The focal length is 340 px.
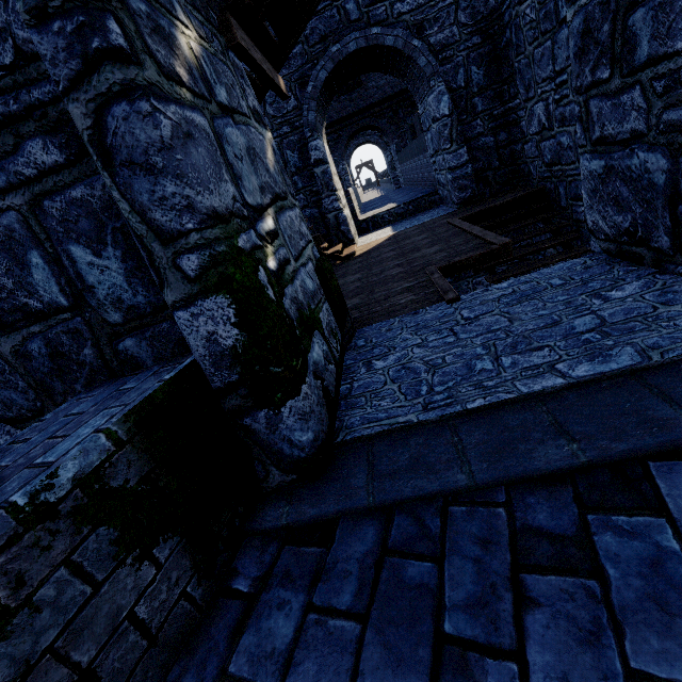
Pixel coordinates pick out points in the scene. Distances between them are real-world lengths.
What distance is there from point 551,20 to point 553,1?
0.24 meters

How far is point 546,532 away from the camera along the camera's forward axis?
147cm

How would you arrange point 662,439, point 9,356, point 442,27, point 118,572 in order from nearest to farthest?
point 118,572 → point 662,439 → point 9,356 → point 442,27

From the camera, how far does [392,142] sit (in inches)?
737

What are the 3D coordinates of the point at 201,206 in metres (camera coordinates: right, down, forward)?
(-0.67, -0.65, 1.64)

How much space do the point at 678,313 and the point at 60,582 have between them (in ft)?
11.7

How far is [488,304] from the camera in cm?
345

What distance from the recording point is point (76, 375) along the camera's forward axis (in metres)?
2.27

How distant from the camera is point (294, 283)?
8.51ft

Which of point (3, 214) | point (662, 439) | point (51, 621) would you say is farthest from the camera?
point (3, 214)

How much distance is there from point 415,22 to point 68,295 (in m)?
9.27

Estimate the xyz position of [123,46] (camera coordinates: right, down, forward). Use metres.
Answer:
(-0.89, -1.21, 1.40)

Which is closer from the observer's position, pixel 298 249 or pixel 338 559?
pixel 338 559

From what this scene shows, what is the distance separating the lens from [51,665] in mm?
1184

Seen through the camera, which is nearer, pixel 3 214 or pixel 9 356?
pixel 3 214

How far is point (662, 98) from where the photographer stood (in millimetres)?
2314

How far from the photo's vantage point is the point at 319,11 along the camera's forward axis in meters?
7.53

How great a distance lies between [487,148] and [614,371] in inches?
328

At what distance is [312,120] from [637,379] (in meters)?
8.82

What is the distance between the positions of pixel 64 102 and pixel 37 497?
1633 millimetres

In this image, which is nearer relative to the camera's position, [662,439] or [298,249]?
[662,439]

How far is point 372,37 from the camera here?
7.59 metres

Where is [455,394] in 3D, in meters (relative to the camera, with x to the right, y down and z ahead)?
(0.79, 0.37, 2.35)
